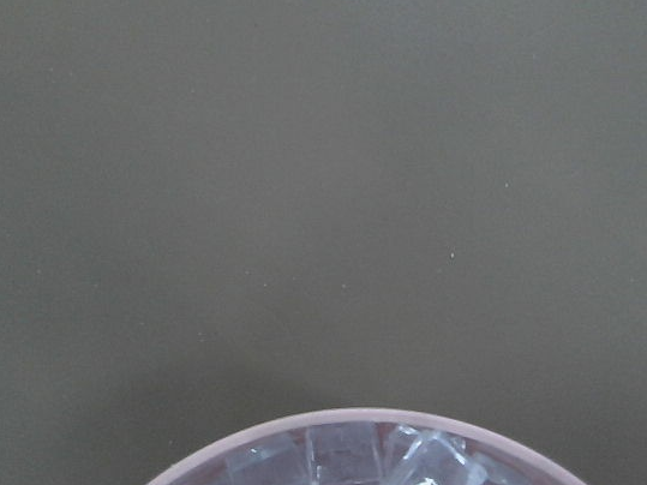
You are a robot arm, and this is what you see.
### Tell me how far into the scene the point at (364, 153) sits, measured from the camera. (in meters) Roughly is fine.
0.26 m

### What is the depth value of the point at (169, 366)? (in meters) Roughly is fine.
0.26 m

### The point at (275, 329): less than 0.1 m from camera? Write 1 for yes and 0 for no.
0

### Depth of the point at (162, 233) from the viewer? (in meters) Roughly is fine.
0.26 m

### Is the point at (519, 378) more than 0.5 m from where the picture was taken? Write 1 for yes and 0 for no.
0

